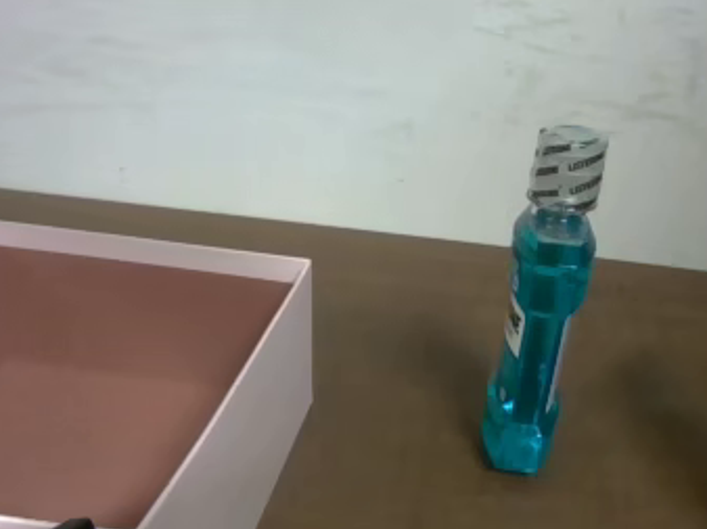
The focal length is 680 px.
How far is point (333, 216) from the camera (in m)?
0.633
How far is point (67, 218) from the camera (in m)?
0.603
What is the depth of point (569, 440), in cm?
39.2
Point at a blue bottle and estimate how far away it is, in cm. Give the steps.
Pixel: (551, 235)
Opposite edges: (511, 294), (579, 305)
Apparent size = √((579 − 511)² + (305 − 294)²) = 69 px
True size ≈ 3.2 cm
Depth = focal length × true size / apparent size = 680 × 3.2 / 69 = 31.5 cm
